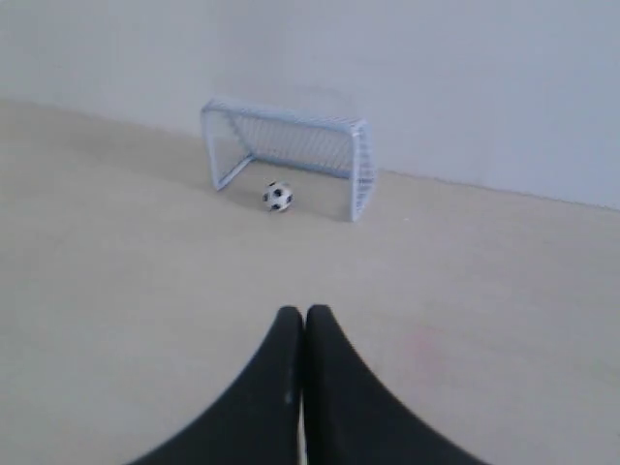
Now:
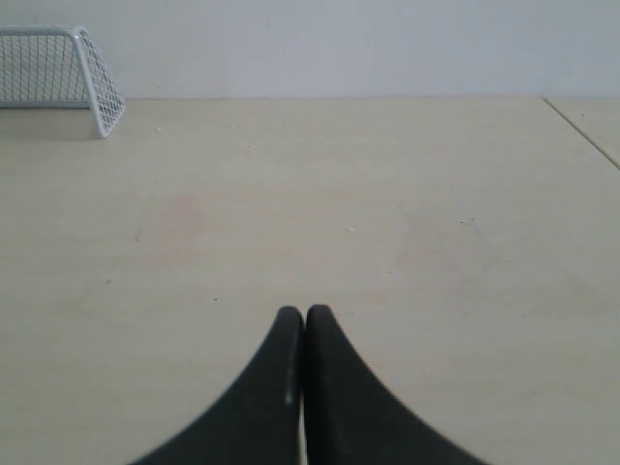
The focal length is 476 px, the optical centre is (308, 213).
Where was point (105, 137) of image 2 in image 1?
[354, 220]
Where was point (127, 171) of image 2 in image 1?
[374, 272]
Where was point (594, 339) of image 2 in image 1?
out of view
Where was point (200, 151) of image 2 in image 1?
[448, 260]
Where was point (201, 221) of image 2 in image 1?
[447, 366]
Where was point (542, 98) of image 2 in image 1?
out of view
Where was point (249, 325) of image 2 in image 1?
out of view
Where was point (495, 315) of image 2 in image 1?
out of view
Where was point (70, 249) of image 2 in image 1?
hidden
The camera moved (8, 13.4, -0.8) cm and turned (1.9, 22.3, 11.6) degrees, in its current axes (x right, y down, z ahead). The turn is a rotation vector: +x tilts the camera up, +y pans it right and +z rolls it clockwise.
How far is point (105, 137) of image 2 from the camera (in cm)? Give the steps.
Same point in image 1: (354, 220)
Lens distortion: small
Corrected for the turn = (354, 220) rotated by (-1.9, -22.3, -11.6) degrees = (168, 246)
Shift in y = 246 - 137 = 109 px
Pixels from centre = 246 - 213 = 33 px
Depth = (focal length * move down - pixels from centre * move ahead) / shift = (476 * 13.4 - 33 * (-0.8)) / 109 = (6378.4 - (-26.4)) / 109 = 6404.8 / 109 = 58.8 cm
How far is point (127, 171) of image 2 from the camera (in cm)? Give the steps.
Same point in image 1: (374, 272)
Lens distortion: small
Corrected for the turn = (374, 272) rotated by (-1.9, -22.3, -11.6) degrees = (200, 294)
Shift in y = 294 - 171 = 123 px
Pixels from centre = 294 - 213 = 81 px
Depth = (focal length * move down - pixels from centre * move ahead) / shift = (476 * 13.4 - 81 * (-0.8)) / 123 = (6378.4 - (-64.8)) / 123 = 6443.2 / 123 = 52.4 cm
